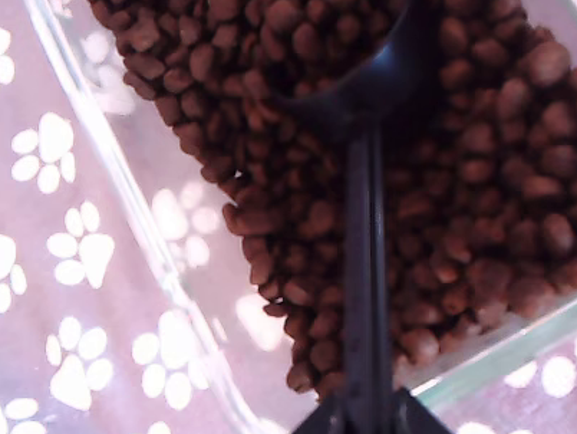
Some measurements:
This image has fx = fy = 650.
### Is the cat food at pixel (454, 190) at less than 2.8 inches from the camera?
no

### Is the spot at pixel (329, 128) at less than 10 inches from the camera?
yes

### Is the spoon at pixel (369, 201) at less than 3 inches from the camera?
no

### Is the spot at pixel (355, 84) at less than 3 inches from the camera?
no

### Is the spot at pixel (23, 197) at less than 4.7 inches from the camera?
no

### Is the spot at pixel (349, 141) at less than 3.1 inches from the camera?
no

